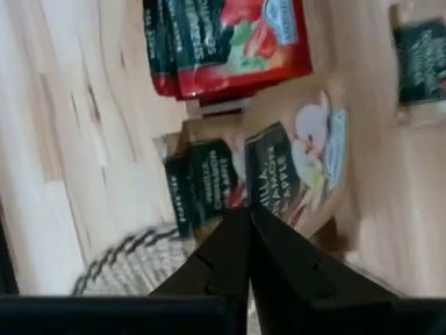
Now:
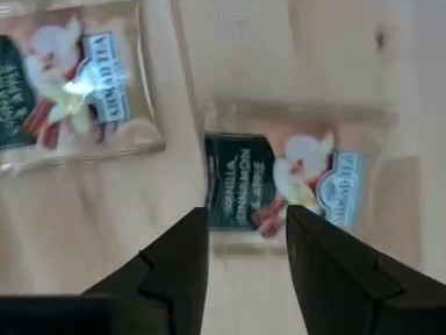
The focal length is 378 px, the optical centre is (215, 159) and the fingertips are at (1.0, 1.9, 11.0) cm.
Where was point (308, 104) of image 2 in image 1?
out of view
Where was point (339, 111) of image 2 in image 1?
out of view
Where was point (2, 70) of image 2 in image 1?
[433, 42]
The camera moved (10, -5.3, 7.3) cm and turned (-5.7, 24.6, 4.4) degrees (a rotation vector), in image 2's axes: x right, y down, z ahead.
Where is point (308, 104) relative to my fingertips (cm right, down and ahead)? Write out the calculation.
In image 1: out of view, so can't triangulate
Depth ≈ 15.2 cm
Right of the camera = (x - centre x) × depth / focal length = (308 - 215) × 15.2 / 378 = 3.7 cm
Down from the camera = (y - centre y) × depth / focal length = (104 - 159) × 15.2 / 378 = -2.2 cm
Offset = (right, down, depth) - fingertips = (3.7, -2.2, 15.2) - (1.0, 1.9, 11.0) = (2.7, -4.1, 4.2) cm
Between the fingers? no
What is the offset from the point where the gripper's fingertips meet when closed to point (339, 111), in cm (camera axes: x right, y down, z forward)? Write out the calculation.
In image 1: out of view, so can't triangulate
Depth ≈ 15.2 cm
Right of the camera = (x - centre x) × depth / focal length = (339 - 215) × 15.2 / 378 = 5.0 cm
Down from the camera = (y - centre y) × depth / focal length = (111 - 159) × 15.2 / 378 = -1.9 cm
Offset = (right, down, depth) - fingertips = (5.0, -1.9, 15.2) - (1.0, 1.9, 11.0) = (4.0, -3.8, 4.2) cm
Between the fingers? no
